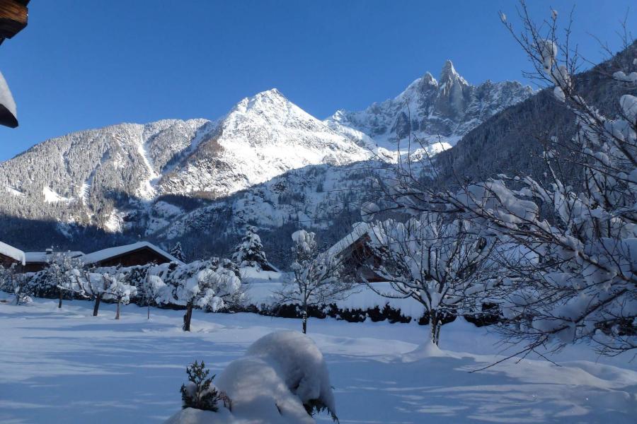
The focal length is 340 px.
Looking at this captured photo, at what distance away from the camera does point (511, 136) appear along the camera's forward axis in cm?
443

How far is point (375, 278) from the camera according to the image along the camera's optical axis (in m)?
21.0

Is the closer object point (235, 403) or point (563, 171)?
point (235, 403)

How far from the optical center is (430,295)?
841 cm

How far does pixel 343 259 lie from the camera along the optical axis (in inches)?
685

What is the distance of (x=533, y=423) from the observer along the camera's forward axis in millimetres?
4387

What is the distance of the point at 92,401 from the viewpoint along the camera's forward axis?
17.0 ft

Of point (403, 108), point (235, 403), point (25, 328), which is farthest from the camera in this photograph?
point (25, 328)

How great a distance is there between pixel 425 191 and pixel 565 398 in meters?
4.44

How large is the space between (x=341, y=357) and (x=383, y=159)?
6.54 metres

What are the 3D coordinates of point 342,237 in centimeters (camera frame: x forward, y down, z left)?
(1170, 88, -81)

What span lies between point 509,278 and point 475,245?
13.3 ft

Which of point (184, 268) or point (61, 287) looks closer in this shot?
point (184, 268)

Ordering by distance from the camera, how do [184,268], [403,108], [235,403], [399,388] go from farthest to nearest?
[184,268]
[399,388]
[403,108]
[235,403]

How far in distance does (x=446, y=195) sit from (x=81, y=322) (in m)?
20.6

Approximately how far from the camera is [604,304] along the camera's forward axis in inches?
109

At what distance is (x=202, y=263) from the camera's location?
1811 cm

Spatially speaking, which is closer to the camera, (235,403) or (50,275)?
(235,403)

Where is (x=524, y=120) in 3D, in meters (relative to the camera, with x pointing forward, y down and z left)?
(4.14, -1.11, -2.49)

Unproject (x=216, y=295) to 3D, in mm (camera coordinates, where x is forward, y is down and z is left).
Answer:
(17844, 4325, 5319)

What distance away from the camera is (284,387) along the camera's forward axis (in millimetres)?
2811

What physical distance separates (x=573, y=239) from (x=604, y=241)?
0.46 m

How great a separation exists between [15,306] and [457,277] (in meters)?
31.1
